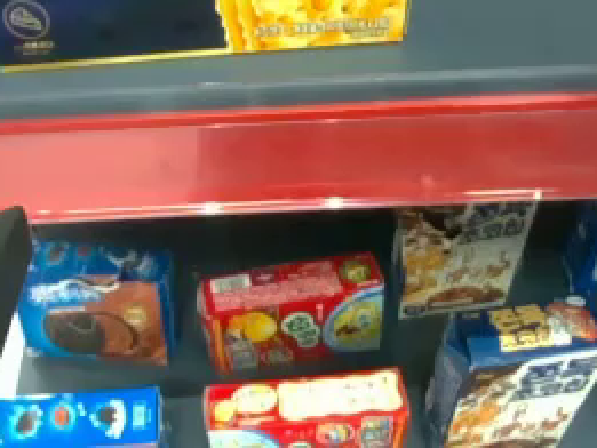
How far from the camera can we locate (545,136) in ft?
0.931

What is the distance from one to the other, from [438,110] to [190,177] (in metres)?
0.092

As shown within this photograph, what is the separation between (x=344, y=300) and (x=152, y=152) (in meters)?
0.350

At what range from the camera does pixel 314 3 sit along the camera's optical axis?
276 mm

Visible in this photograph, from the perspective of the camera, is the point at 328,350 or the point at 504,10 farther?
the point at 328,350

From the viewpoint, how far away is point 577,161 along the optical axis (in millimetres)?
289

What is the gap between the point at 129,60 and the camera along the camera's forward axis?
0.938 ft

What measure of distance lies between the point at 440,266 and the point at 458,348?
0.137m

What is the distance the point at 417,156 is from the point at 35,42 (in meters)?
0.145

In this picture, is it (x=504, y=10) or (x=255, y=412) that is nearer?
(x=504, y=10)

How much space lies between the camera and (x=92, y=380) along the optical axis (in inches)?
24.82

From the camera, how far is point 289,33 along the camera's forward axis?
11.24 inches

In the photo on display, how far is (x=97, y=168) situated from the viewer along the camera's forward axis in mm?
277

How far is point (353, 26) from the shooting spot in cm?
28.7

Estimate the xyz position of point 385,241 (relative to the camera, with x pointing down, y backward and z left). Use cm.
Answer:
(1.6, -65.2, -7.5)

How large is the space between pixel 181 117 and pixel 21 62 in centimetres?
6.6

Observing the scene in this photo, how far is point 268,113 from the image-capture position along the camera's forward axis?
273 mm

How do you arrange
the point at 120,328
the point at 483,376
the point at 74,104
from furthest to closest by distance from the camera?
the point at 120,328 > the point at 483,376 > the point at 74,104

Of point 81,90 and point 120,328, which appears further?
point 120,328

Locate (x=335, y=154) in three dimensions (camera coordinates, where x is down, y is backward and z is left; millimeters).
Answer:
(-25, -281, -14)

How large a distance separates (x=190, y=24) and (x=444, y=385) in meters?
0.348

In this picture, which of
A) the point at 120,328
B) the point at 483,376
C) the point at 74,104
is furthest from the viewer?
the point at 120,328

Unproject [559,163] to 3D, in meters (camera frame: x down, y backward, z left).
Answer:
(-0.022, -0.289, -0.098)
